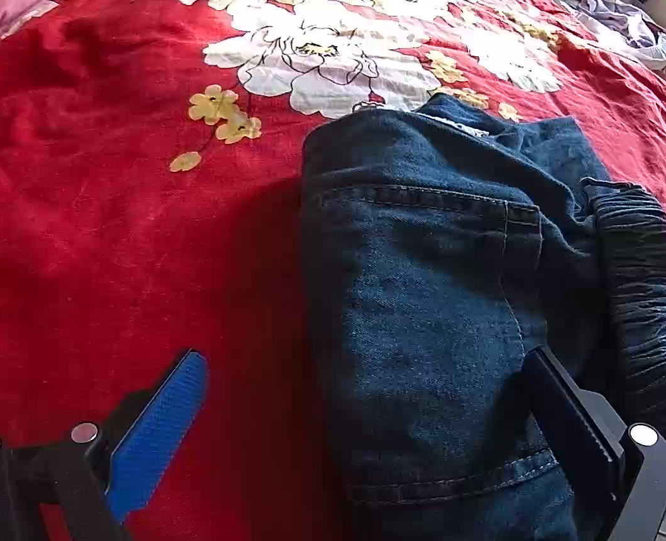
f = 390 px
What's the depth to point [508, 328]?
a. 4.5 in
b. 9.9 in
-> a
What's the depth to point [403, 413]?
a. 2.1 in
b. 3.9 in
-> b
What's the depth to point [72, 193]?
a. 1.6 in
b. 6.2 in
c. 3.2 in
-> b
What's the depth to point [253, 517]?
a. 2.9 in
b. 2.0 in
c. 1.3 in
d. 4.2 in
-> d
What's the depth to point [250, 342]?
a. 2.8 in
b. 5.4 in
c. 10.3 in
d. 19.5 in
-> b
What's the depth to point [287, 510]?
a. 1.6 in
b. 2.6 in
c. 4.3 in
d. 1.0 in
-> c
